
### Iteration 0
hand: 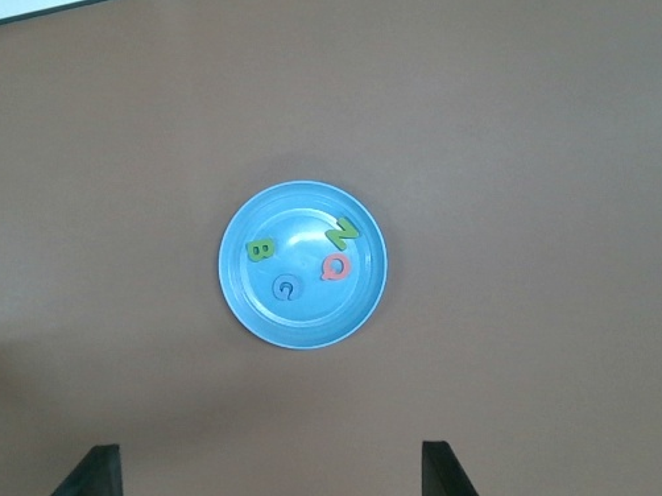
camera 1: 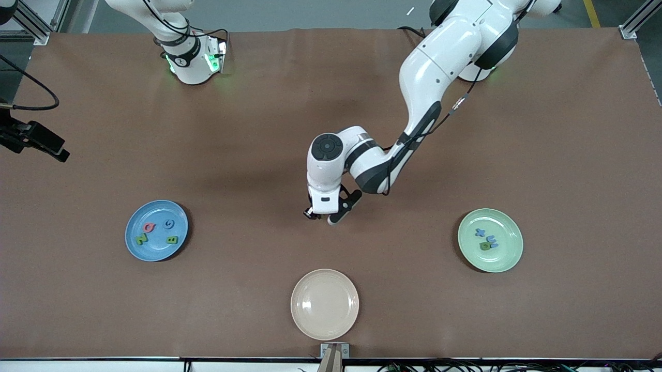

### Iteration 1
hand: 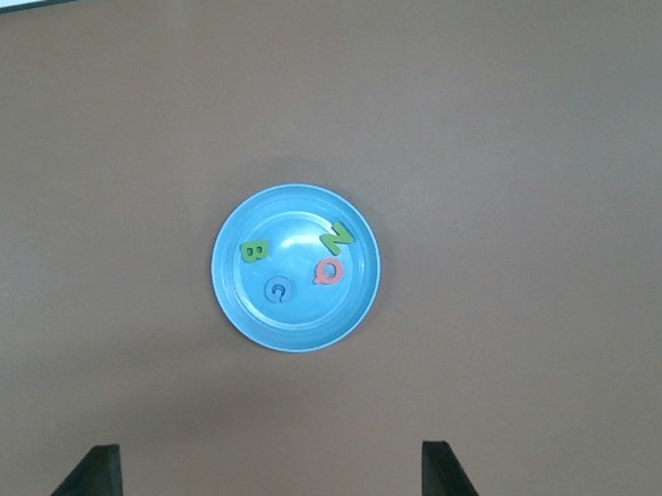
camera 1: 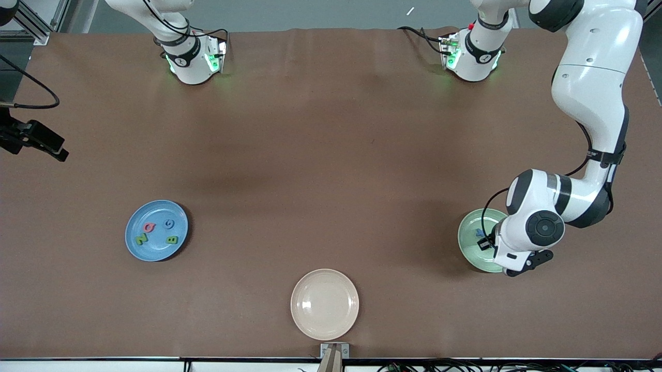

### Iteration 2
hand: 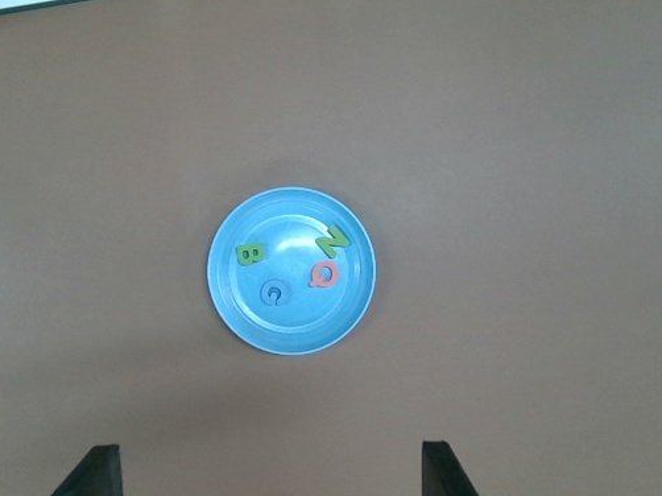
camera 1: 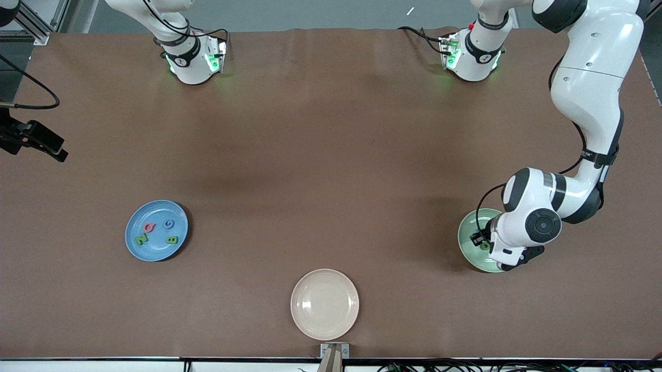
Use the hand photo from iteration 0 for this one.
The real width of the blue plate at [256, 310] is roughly 7.9 inches.
